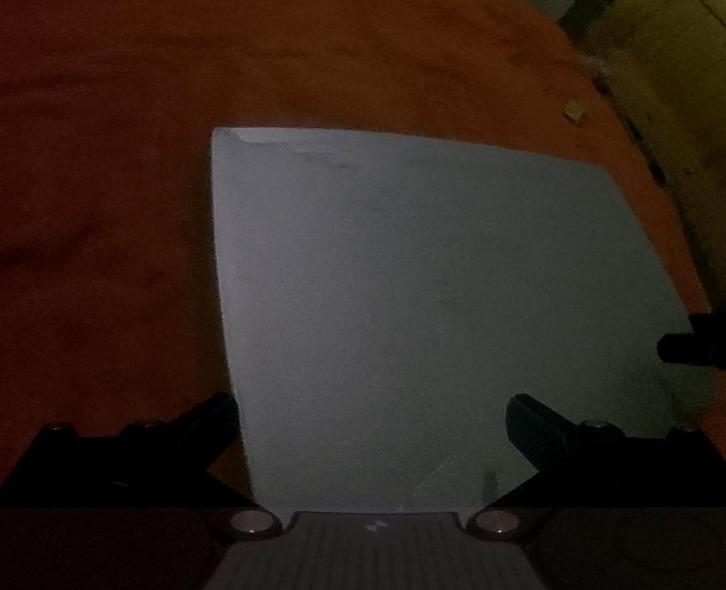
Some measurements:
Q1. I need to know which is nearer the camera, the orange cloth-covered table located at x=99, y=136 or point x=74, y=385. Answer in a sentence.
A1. Out of the orange cloth-covered table located at x=99, y=136 and point x=74, y=385, closest to the camera is point x=74, y=385.

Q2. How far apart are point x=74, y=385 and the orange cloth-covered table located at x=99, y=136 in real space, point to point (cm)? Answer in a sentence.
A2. The 3D distance between point x=74, y=385 and the orange cloth-covered table located at x=99, y=136 comes to 23.6 centimetres.

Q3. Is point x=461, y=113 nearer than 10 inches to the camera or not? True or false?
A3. False.

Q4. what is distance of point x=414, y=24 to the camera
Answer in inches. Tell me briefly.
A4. In camera coordinates, point x=414, y=24 has a depth of 23.4 inches.

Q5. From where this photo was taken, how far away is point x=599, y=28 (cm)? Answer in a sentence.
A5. From the viewpoint of this photo, point x=599, y=28 is 81.2 centimetres away.

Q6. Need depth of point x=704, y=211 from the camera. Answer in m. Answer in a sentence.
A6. In this image, the depth of point x=704, y=211 is roughly 0.699 metres.

